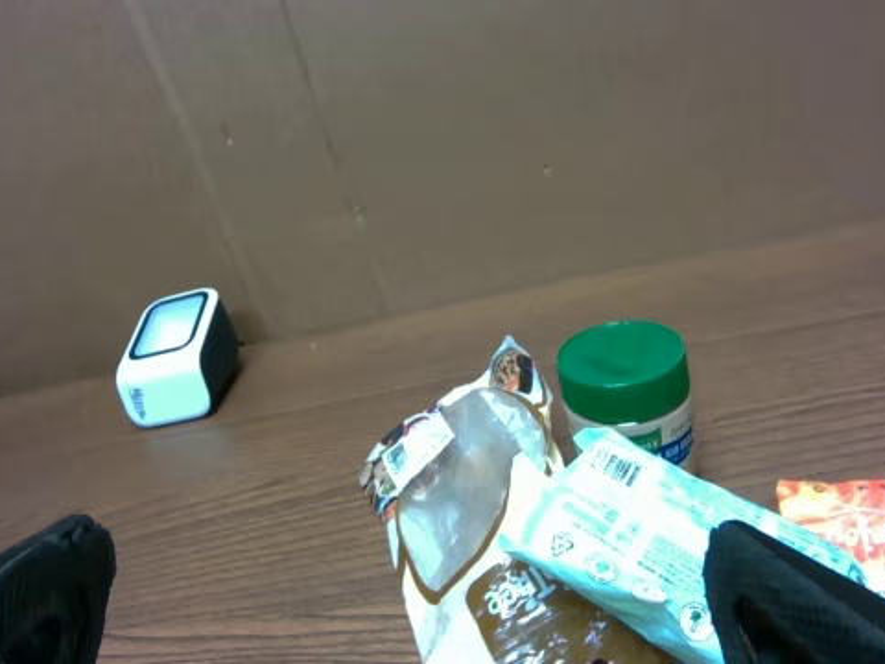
Input: does the gripper need to shift left to line up with the green packet at x=620, y=522
a: Yes b: No
Output: b
Input: In gripper-forward terms, how far away is the white barcode label at x=620, y=469 from the tips?
a: 22.4cm b: 6.0cm c: 14.4cm d: 9.3cm
Output: c
Input: Determine how far the end effector tips are from the orange packet at x=865, y=513.
a: 13.3cm b: 25.3cm c: 48.0cm d: 91.2cm
Output: b
